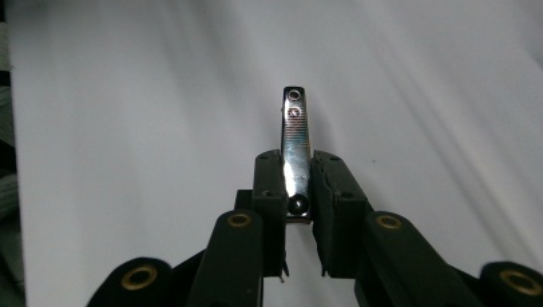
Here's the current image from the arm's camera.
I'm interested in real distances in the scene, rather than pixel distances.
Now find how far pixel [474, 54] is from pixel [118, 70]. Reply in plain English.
My estimate is 19.4 centimeters.
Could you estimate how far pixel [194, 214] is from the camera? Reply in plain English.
Roughly 13.8 centimeters from the viewpoint.
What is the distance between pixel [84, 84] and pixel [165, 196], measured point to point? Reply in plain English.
That's roughly 9.2 centimeters.
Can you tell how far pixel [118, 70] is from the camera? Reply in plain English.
17.2 centimeters from the camera.
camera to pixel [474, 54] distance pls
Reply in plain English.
It's about 14.5 centimeters away.
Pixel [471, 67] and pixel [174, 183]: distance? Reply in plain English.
About 15.7 centimeters.
